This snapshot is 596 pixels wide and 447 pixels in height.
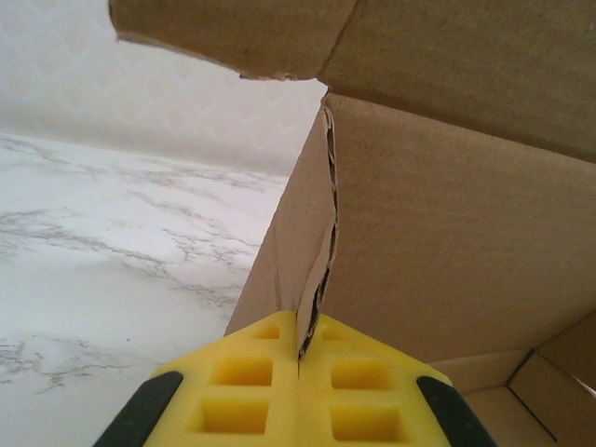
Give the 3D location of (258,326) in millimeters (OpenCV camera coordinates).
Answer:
(-9, 24, 83)

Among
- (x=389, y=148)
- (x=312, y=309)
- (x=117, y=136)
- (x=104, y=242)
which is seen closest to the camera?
(x=312, y=309)

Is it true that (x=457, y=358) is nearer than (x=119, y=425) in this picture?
No

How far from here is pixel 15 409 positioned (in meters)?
0.19

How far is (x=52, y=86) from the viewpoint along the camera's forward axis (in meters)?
0.46

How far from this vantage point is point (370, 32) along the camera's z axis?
0.07 meters

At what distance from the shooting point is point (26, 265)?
276mm

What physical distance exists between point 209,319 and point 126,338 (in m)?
0.06

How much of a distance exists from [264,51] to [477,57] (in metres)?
0.05

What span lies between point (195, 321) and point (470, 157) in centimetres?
23.6

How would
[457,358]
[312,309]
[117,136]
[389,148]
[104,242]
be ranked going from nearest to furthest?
[312,309] → [389,148] → [457,358] → [104,242] → [117,136]

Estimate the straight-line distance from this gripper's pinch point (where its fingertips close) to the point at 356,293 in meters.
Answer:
0.05

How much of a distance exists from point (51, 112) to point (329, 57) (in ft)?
1.76

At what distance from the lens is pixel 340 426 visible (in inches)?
2.38

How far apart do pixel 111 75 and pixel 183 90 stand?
0.301 ft

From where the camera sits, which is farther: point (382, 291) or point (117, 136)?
point (117, 136)

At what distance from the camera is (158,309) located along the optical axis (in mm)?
278

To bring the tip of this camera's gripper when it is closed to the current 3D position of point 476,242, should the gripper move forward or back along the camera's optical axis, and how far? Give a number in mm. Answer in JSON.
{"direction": "forward", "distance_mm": 43}

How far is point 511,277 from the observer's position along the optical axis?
6.65 inches

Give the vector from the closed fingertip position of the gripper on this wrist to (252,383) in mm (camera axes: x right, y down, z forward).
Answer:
(-10, 2, -23)

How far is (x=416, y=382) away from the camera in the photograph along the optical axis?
62 millimetres

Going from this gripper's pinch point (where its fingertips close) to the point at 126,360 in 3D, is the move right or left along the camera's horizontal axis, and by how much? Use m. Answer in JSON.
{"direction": "left", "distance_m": 0.111}

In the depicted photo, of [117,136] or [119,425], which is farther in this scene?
[117,136]

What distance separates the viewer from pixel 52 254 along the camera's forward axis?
29.5cm

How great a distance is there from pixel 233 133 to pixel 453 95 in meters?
0.50

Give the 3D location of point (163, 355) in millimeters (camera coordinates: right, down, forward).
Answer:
(-90, 90, 245)

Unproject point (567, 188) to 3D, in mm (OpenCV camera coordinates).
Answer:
(95, -12, 126)
